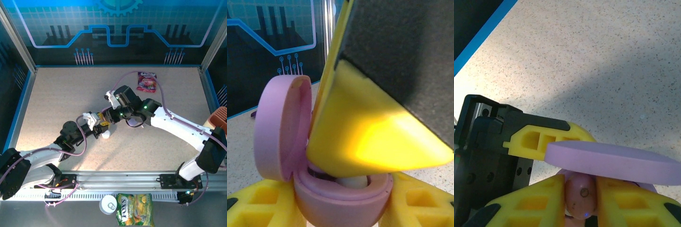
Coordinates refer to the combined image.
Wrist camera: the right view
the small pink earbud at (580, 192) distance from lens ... 8.3 centimetres
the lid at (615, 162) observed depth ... 6.3 centimetres
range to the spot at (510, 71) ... 44.5 centimetres
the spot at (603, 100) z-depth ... 33.0 centimetres
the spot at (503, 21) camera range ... 51.0 centimetres
